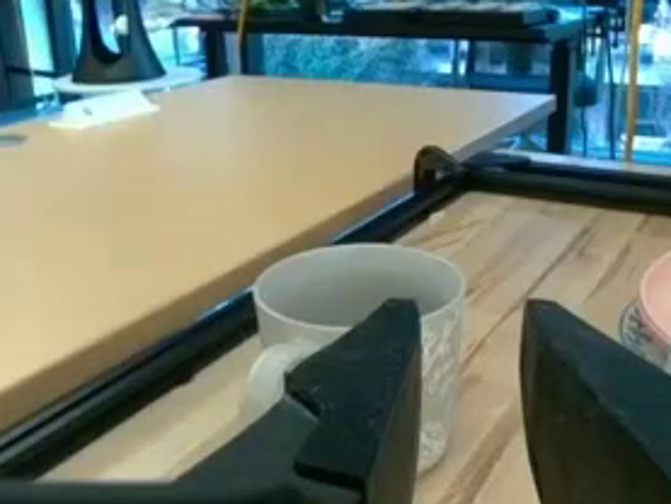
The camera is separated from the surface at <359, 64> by 9 ft.
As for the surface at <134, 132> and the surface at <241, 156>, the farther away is the surface at <134, 132>.
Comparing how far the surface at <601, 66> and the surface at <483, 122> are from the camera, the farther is the surface at <601, 66>.
